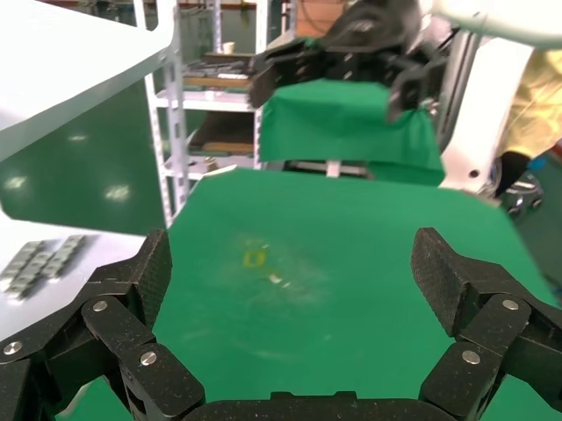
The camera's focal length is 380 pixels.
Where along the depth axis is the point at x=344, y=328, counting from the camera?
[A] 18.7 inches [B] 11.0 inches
[A] 18.7 inches
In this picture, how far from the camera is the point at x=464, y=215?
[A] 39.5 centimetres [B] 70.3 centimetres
[B] 70.3 centimetres
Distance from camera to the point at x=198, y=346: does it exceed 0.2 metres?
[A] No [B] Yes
[B] Yes
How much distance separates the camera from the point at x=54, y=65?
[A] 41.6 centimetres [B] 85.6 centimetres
[A] 41.6 centimetres
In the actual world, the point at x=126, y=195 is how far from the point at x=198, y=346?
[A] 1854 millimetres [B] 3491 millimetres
[A] 1854 millimetres
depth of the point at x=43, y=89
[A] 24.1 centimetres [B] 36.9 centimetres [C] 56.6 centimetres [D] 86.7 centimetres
[B] 36.9 centimetres
